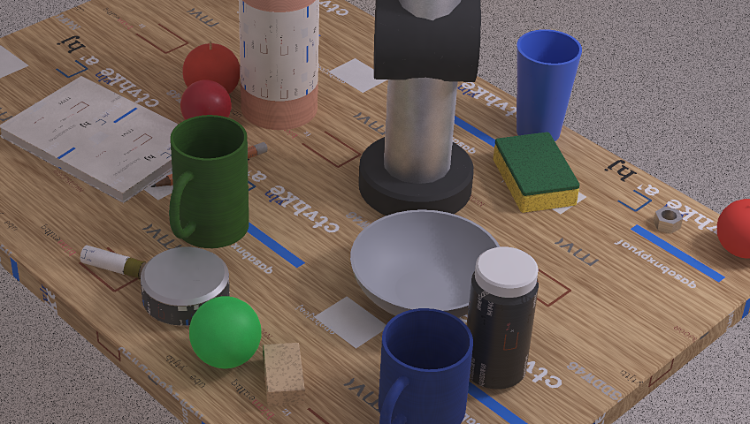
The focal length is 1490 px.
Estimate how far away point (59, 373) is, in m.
2.28
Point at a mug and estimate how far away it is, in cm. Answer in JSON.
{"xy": [424, 350], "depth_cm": 136.5}
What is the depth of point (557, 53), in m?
1.66
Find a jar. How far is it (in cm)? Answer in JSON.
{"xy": [501, 316], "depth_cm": 131.3}
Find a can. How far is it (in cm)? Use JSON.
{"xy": [182, 283], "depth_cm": 142.3}
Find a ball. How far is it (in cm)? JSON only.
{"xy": [225, 332], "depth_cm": 134.3}
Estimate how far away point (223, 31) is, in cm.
183.8
